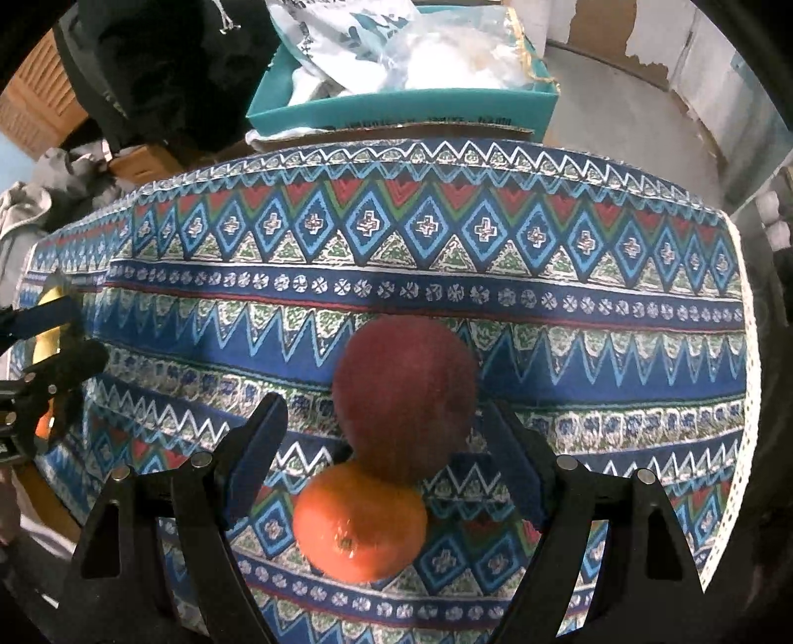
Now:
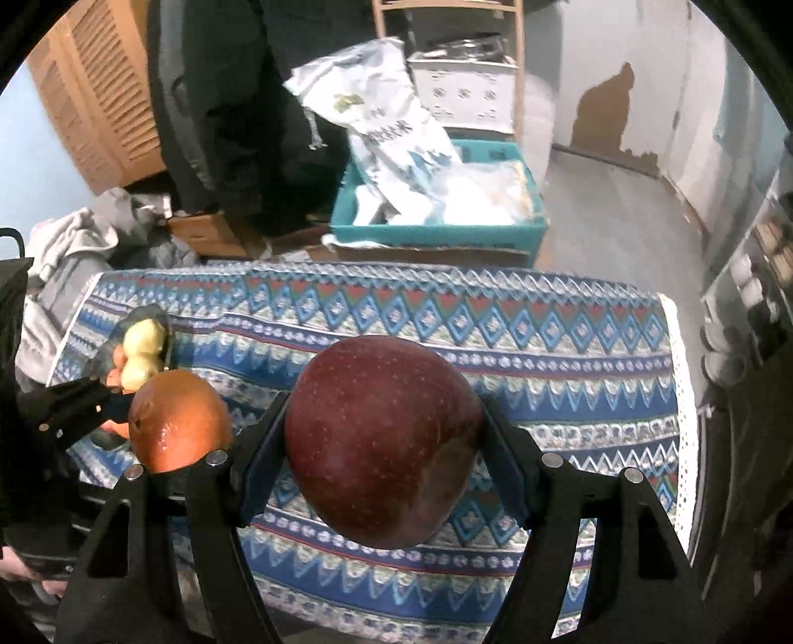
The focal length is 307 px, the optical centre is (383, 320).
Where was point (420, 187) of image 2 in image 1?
[370, 53]
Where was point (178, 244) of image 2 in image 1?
[123, 186]
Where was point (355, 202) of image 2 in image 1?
[289, 89]
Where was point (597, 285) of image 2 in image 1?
[647, 180]
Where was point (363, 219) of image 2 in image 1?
[296, 104]
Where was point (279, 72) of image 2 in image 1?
out of view
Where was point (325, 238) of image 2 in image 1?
[248, 136]
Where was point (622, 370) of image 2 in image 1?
[684, 320]
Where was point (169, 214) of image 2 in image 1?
[109, 157]
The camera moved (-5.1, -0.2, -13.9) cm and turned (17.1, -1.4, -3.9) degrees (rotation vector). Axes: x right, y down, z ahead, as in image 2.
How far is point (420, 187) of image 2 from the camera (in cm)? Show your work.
Match in image 1: (370, 53)
Lens distortion: too large to triangulate
Depth ~ 48.5 cm
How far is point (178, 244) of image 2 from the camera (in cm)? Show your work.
Match in image 1: (123, 186)
Lens distortion: too large to triangulate
Depth ~ 90.2 cm
